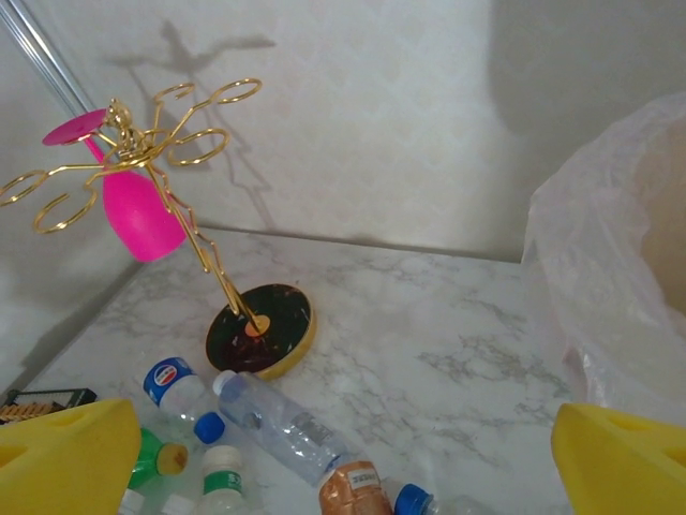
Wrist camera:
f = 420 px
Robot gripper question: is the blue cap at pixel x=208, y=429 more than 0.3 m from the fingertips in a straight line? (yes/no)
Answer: Yes.
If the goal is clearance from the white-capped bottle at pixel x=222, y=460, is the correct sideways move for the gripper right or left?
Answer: Right.
